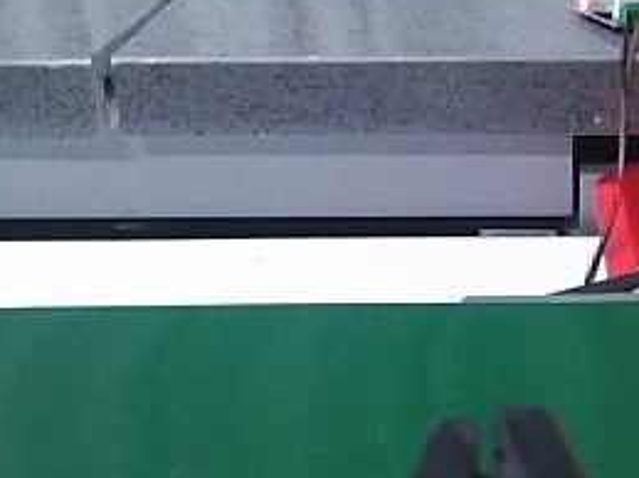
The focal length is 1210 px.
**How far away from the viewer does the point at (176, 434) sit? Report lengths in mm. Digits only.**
347

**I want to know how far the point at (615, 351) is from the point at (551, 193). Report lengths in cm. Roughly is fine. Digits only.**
24

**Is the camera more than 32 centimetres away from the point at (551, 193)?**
yes

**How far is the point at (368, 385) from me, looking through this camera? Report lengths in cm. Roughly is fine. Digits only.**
36

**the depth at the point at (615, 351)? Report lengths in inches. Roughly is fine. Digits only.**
14

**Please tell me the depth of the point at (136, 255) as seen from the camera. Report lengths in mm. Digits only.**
624

